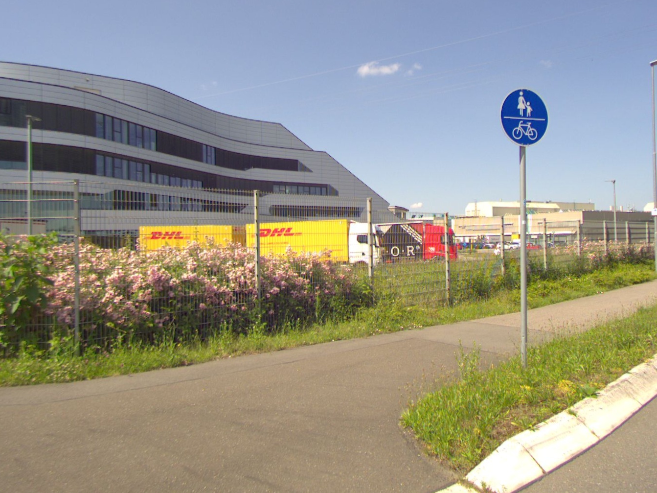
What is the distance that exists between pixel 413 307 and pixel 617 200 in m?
28.0

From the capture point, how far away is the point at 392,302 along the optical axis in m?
9.45

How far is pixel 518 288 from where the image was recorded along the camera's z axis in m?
11.3

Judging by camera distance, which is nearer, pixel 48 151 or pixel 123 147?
pixel 48 151

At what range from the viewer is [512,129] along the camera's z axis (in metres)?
4.95

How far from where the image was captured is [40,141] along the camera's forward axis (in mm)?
49139

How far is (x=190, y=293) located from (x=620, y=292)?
11.6 m

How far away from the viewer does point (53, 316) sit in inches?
227

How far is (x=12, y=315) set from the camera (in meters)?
5.64

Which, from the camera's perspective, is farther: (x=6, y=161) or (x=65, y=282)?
(x=6, y=161)

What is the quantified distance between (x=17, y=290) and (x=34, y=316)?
45cm

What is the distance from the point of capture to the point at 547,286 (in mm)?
12482

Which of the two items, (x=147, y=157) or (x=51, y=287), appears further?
(x=147, y=157)

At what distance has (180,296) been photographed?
6.66m

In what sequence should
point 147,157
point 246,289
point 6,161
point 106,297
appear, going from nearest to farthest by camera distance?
point 106,297, point 246,289, point 6,161, point 147,157

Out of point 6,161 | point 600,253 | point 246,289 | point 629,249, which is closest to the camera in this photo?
point 246,289

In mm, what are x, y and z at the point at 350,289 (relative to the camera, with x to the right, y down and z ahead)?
(399, 738, 8707)

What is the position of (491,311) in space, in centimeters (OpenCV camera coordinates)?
(332, 127, 989)

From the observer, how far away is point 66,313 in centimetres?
575

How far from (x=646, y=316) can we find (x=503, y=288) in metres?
3.89

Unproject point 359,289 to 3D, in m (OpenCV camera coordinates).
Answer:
(0.55, 0.74, 8.68)

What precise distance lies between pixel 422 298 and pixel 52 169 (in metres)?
50.7

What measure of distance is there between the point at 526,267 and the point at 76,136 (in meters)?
51.1
